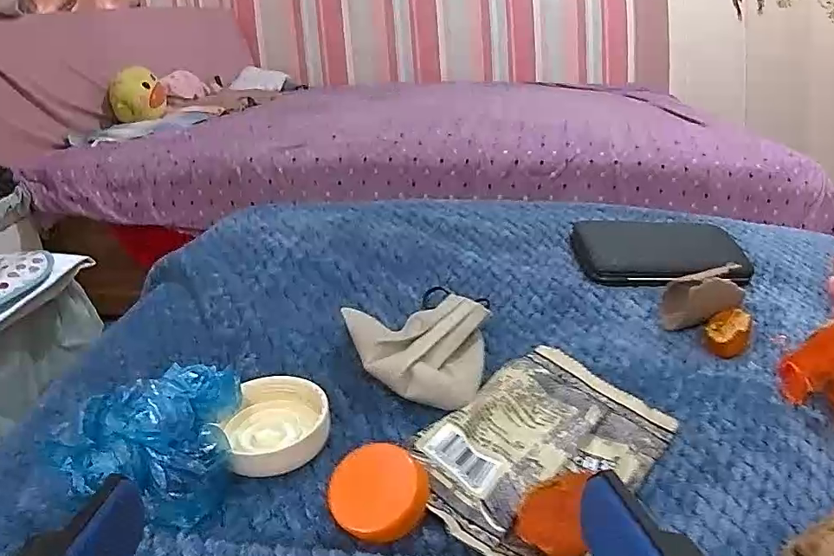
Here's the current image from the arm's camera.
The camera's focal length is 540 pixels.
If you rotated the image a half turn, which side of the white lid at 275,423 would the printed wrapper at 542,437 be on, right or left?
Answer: left
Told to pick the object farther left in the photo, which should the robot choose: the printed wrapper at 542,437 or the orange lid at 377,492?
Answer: the orange lid
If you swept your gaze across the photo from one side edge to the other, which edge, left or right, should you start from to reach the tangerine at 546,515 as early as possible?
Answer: right
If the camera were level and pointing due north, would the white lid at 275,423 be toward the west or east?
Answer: west
